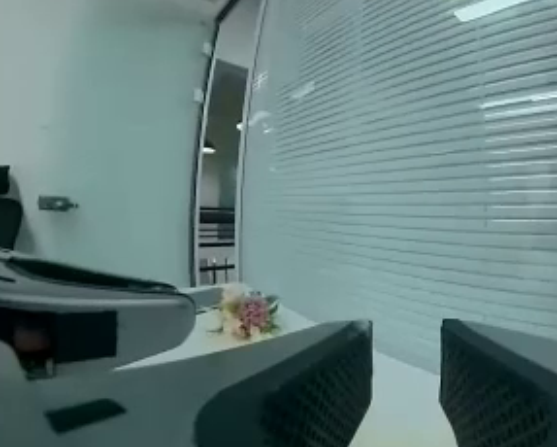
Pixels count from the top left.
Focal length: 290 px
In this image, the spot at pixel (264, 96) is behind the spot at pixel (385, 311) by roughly 53 centimeters.
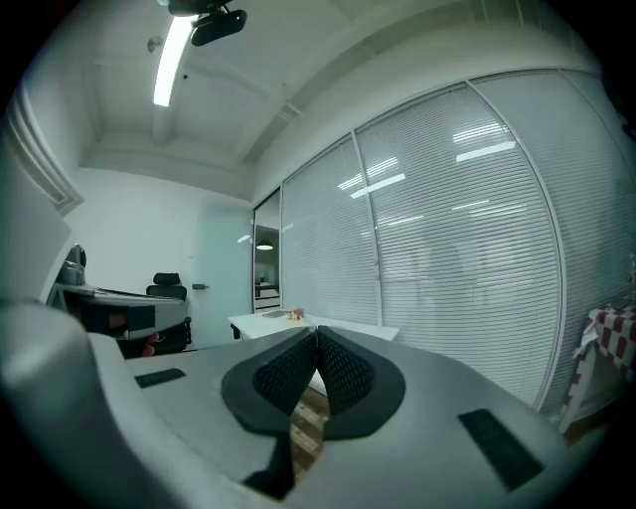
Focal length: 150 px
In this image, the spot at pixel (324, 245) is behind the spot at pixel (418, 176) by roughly 54 centimeters.
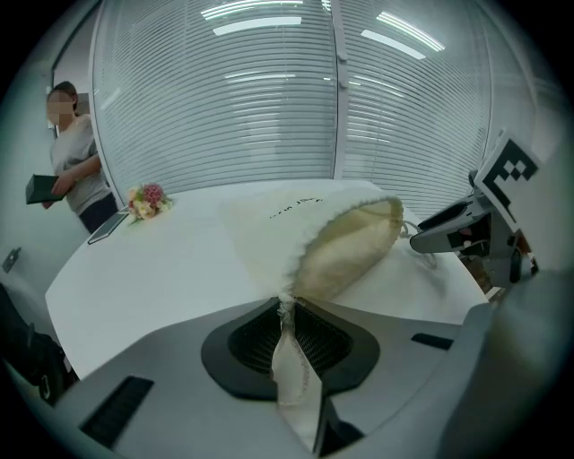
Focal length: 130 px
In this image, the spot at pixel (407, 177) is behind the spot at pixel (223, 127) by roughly 10 centimeters.
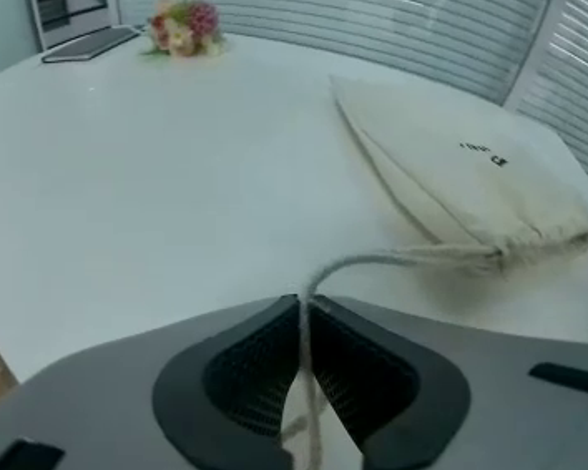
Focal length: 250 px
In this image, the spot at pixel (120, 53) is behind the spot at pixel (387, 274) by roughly 19 centimeters.
